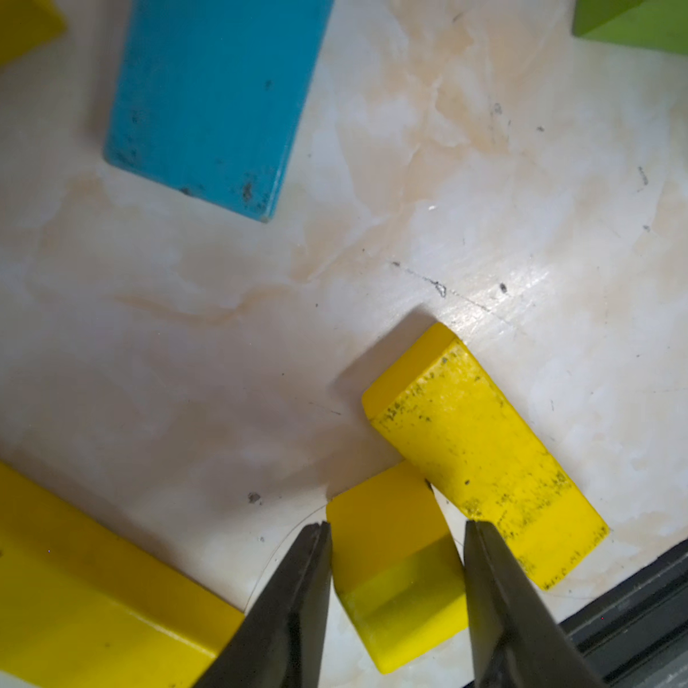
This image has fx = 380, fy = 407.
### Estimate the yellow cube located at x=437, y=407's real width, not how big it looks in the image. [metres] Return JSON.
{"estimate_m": 0.029}

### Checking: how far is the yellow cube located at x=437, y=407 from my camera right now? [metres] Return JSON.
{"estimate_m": 0.098}

